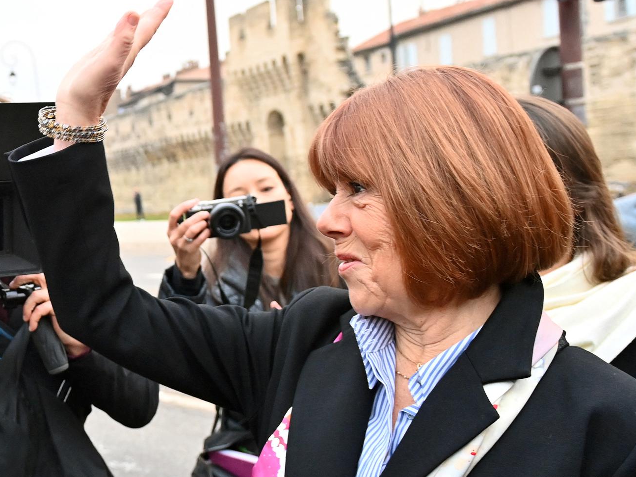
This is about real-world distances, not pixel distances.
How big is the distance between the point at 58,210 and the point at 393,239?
568mm

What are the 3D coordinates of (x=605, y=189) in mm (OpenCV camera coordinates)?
(782, -134, 2072)

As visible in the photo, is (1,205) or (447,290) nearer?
(447,290)

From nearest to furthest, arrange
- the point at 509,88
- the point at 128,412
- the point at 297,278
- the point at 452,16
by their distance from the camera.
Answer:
the point at 128,412 < the point at 297,278 < the point at 509,88 < the point at 452,16

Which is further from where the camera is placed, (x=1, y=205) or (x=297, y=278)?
(x=297, y=278)

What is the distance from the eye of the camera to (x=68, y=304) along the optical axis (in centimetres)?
129

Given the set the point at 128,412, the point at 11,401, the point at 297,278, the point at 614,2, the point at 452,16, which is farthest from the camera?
the point at 452,16

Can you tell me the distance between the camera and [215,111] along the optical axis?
11.8 m

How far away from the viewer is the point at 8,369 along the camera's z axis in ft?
5.65

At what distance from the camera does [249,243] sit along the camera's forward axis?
2894 mm

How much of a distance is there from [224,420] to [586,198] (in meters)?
1.29

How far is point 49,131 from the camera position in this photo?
1.25 meters

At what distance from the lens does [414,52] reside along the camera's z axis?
121ft

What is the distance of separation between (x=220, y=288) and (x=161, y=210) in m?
40.1

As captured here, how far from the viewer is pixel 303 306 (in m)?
1.59

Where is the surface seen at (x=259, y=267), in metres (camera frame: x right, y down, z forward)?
(-0.21, 0.10, 2.68)

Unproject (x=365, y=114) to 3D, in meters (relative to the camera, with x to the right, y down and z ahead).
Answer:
(0.09, -0.22, 1.36)

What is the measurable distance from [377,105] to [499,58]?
2455 cm

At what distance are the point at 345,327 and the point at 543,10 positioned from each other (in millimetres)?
33071

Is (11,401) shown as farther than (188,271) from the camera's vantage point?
No

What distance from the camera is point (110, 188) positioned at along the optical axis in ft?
4.21

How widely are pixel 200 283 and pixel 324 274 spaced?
638mm

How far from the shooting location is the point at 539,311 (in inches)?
53.9
